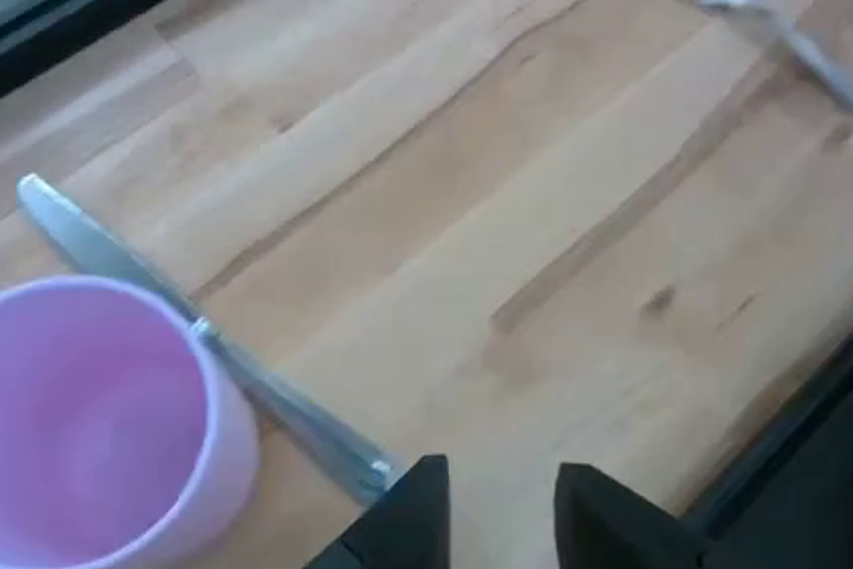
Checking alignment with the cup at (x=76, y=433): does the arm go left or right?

left

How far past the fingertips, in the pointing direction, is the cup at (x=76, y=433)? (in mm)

140 millimetres

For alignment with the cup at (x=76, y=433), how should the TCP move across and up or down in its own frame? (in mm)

158 millimetres left, 58 millimetres down

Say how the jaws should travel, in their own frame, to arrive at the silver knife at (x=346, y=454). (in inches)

2.0 inches left, 2.8 inches down, 5.9 inches forward

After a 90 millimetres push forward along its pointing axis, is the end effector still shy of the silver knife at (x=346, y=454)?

yes

